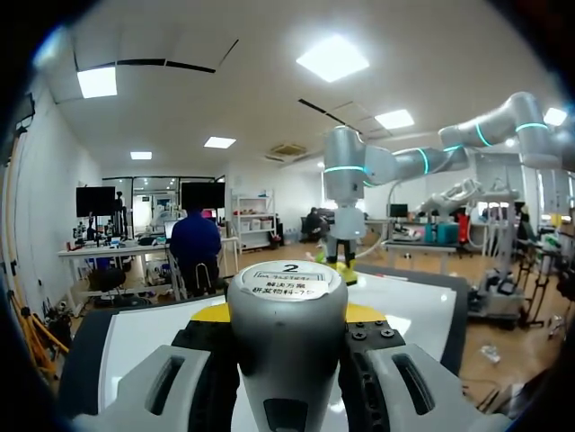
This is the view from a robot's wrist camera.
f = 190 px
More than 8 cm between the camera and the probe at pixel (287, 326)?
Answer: Nope.
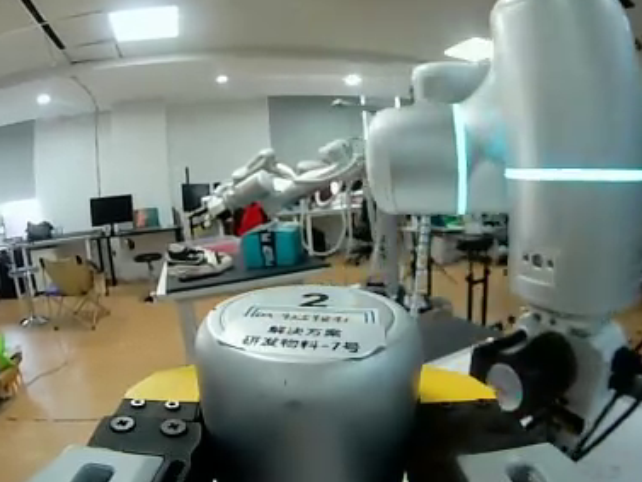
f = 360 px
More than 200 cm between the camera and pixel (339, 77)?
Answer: Yep.
